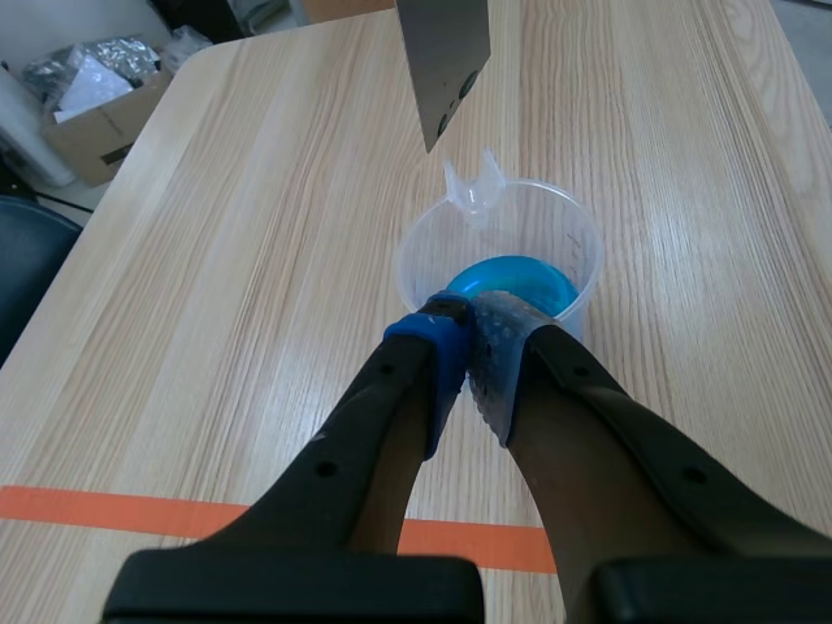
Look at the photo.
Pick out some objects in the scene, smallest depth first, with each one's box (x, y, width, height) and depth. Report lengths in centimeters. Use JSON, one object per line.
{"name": "clear plastic measuring cup", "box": [395, 150, 208, 189], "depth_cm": 25.3}
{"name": "black chair", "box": [0, 196, 82, 171], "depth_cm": 43.6}
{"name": "cardboard box", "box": [42, 69, 130, 117], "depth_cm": 171.8}

